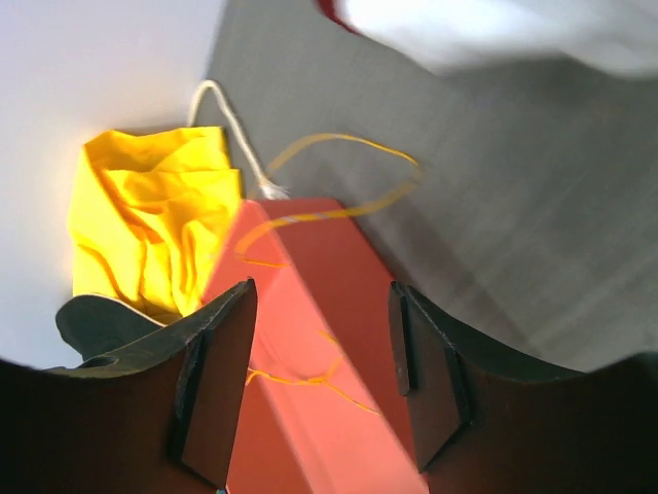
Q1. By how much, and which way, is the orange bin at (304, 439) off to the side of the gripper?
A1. left: 1.7 cm

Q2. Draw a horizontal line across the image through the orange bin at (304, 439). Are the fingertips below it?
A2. no

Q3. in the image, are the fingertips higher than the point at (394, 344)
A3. yes

